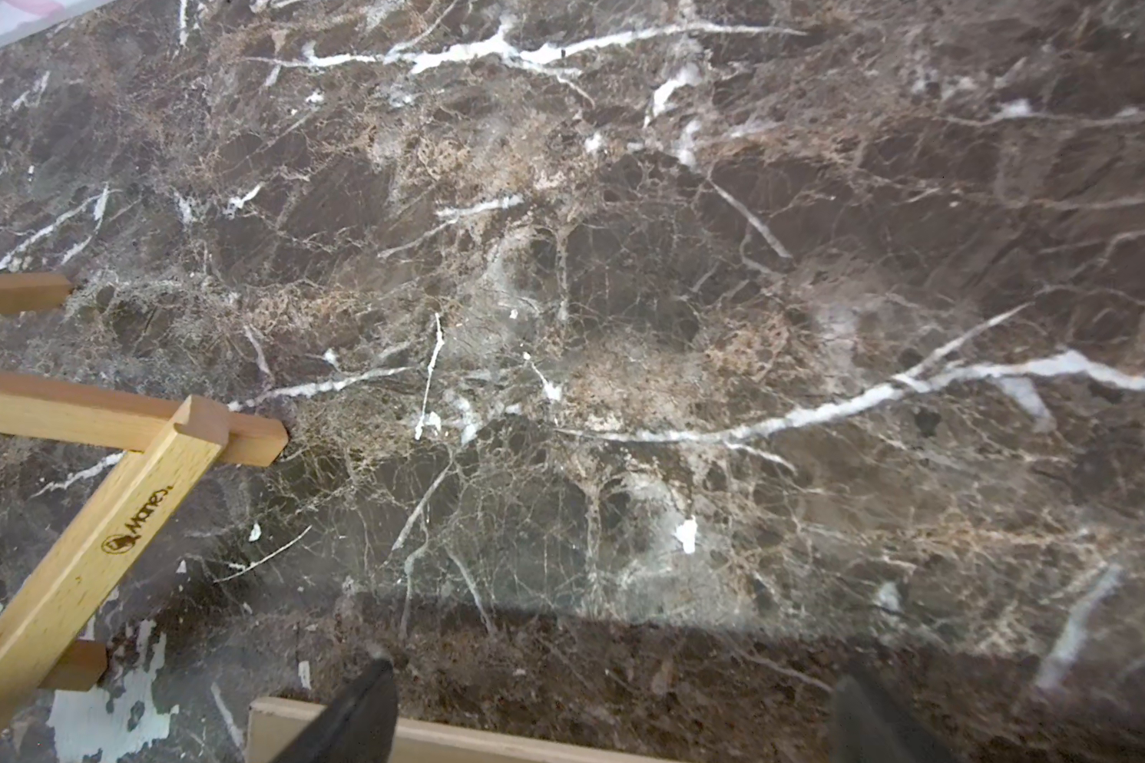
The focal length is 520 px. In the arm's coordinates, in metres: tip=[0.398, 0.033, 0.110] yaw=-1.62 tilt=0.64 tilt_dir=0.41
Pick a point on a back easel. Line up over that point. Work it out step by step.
Back easel: at (18, 656)
Where the gripper would land: (711, 512)
Gap right in the image ≈ -0.280 m
Gap up in the image ≈ -0.065 m
Image right, in the arm's axes = (cos(yaw), sin(yaw)) = (cos(-1.62), sin(-1.62)) = (-0.049, -0.999)
Image up, in the arm's axes = (-sin(yaw), cos(yaw)) = (0.999, -0.049)
Move = gap right × image right + gap up × image up = -0.280 × (-0.049, -0.999) + (-0.065) × (0.999, -0.049) = (-0.051, 0.283) m
New position = tip + move = (0.398, 0.033) + (-0.051, 0.283) = (0.347, 0.316) m
Distance to move = √((-0.051)² + 0.283²) = 0.288 m
Lined up before the move (within 0.02 m)? 0.288 ≥ 0.02, so no
